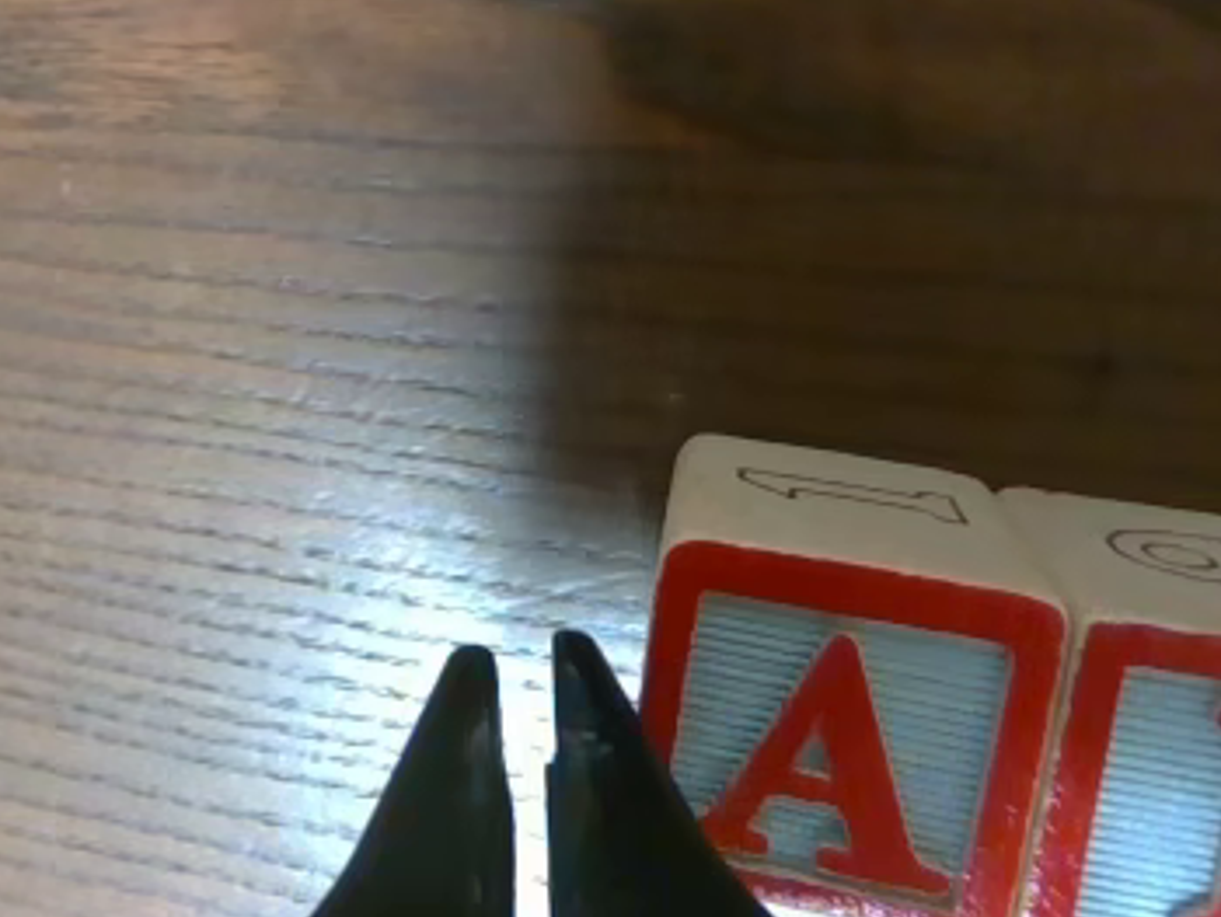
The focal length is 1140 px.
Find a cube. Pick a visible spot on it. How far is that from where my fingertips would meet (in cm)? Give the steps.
Where the fingertips would meet: at (489, 741), depth ≈ 9.5 cm
Cube: at (856, 622), depth ≈ 8.3 cm
Forward = object depth - fingertip depth = 8.3 - 9.5 = -1.2 cm
Right of the fingertips ≈ 2.7 cm
Down from the fingertips ≈ -1.3 cm
Straight-line distance = sqrt(forward^2 + right^2 + down^2) = sqrt((-1.2)^2 + 2.7^2 + (-1.3)^2) = 3.2 cm
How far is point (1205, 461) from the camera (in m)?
0.105
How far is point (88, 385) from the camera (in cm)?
12.8
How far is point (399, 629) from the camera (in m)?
0.125
